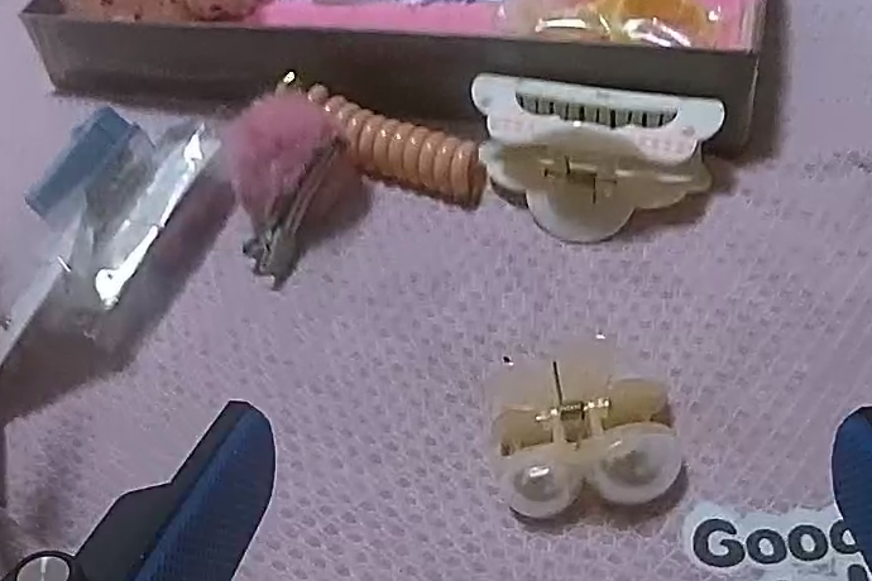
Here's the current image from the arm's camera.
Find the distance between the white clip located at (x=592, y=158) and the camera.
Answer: roughly 21.7 centimetres
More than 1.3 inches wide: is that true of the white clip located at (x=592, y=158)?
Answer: yep
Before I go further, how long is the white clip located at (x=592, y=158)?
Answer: roughly 6.9 centimetres
